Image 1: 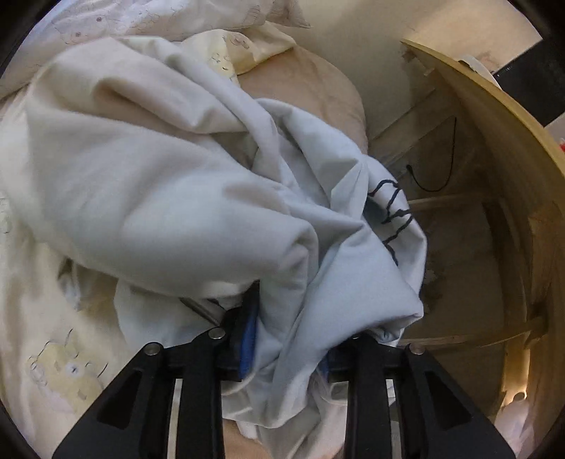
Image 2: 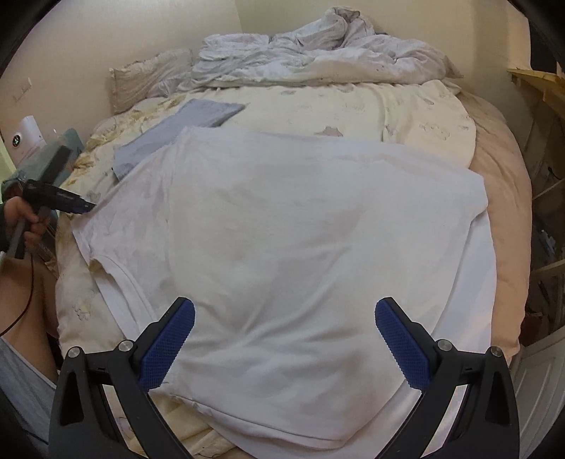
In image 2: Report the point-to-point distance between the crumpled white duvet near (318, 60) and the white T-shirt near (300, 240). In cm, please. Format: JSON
{"value_cm": 60.5}
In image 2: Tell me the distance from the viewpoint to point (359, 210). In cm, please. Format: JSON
{"value_cm": 21.2}
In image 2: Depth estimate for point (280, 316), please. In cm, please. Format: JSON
{"value_cm": 16.7}
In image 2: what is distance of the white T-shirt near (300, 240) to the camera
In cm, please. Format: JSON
{"value_cm": 20.7}
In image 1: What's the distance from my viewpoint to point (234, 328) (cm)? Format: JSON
{"value_cm": 7.6}
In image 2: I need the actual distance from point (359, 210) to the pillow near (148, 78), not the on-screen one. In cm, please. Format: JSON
{"value_cm": 157.8}
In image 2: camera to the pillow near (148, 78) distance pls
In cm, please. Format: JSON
{"value_cm": 94.4}
